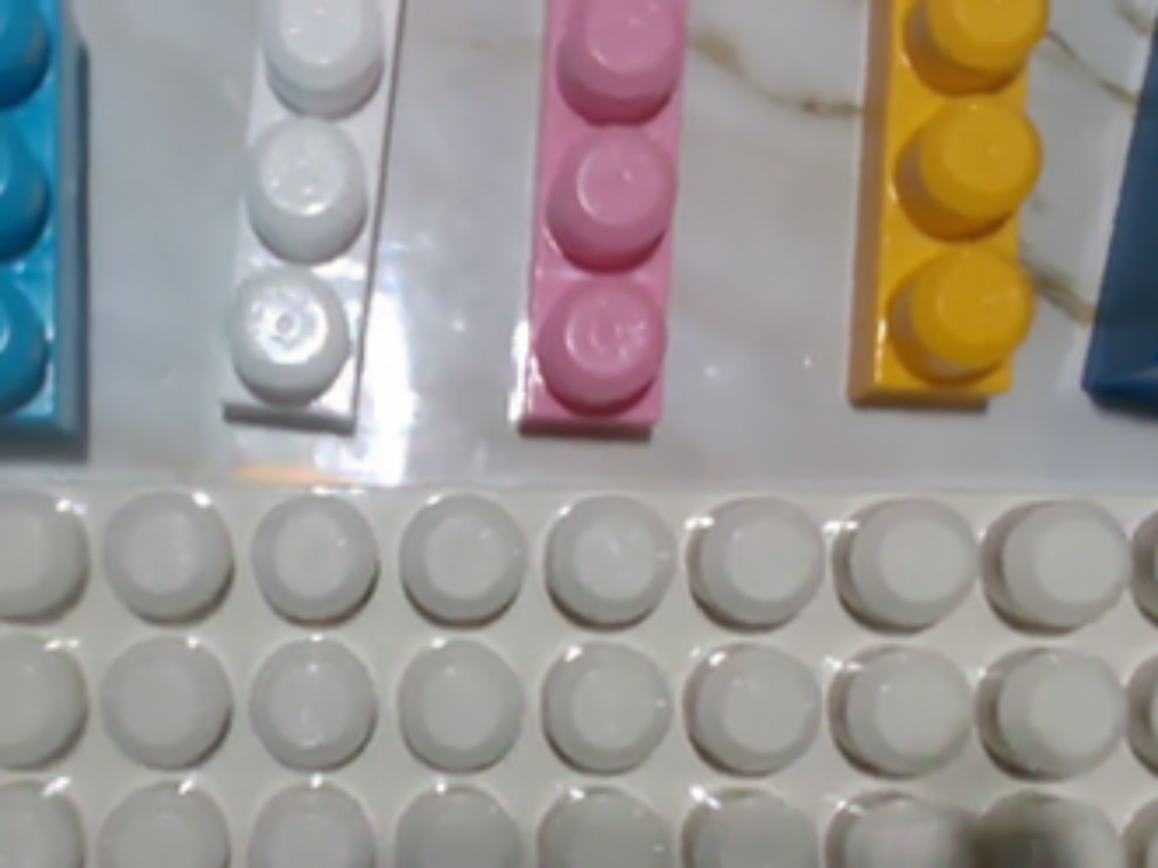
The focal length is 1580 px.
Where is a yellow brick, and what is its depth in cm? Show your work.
Pixel: (949, 152)
Endpoints: (862, 198), (1019, 206)
Size in pixels = sqrt((1019 - 862)^2 + (206 - 198)^2) = 157 px
Physical size: about 3.6 cm
Distance from the camera = focal length * physical size / size in pixels = 1580 * 3.6 / 157 = 36.2 cm
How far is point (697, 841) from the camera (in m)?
0.344
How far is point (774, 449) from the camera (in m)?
0.374
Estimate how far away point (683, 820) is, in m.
0.350
